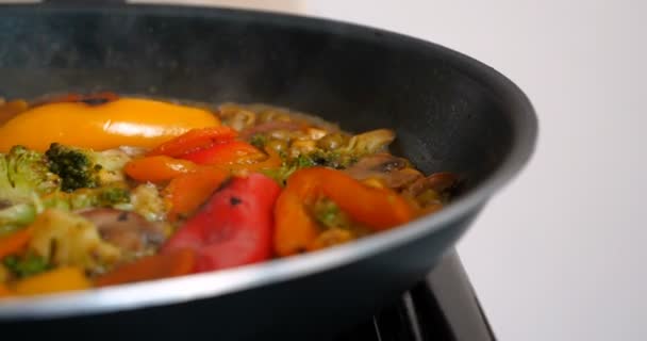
Tell me which of the orange bell pepper slice near [343, 195] and the yellow bell pepper near [53, 281] is more distant from the lens.
A: the orange bell pepper slice
B: the yellow bell pepper

A: the orange bell pepper slice

What is the direct line distance between the broccoli floret near [87, 198] and the yellow bell pepper near [53, 281]?
A: 4.3 in
B: 2.5 in
C: 0.8 in
D: 1.4 in

A: 4.3 in

Give your best guess for how wide the red bell pepper near [231, 225] is.
A: 1.2 in
B: 2.5 in

A: 1.2 in

Find the distance between the red bell pepper near [231, 225] and the camera.
A: 17.3 in
B: 10.6 in

A: 17.3 in

